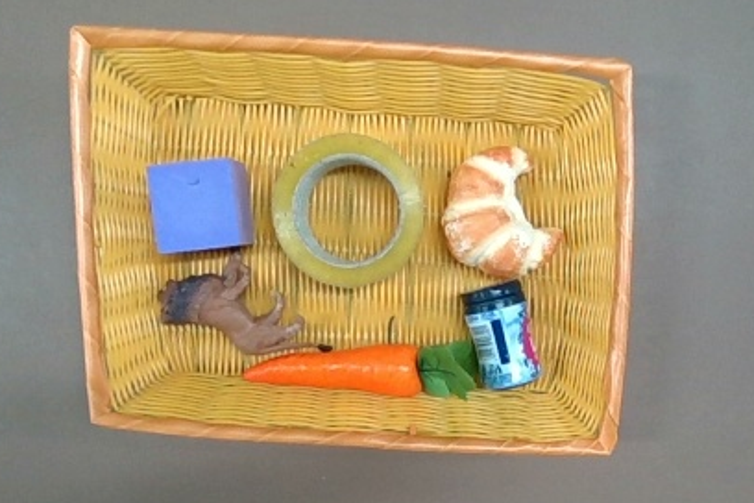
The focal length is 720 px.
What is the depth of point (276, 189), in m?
0.518
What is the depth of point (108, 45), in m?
0.485
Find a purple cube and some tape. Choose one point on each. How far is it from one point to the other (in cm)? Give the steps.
Purple cube: pixel (200, 198), depth ≈ 50.4 cm
Tape: pixel (344, 150), depth ≈ 51.6 cm
Gap in the image plane ≈ 10.7 cm
Depth gap = 51.6 - 50.4 = 1.2 cm
Total distance = √(gap in the image plane² + depth gap²) = √(10.7² + 1.2²) = 10.8 cm
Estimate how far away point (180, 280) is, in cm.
56.4
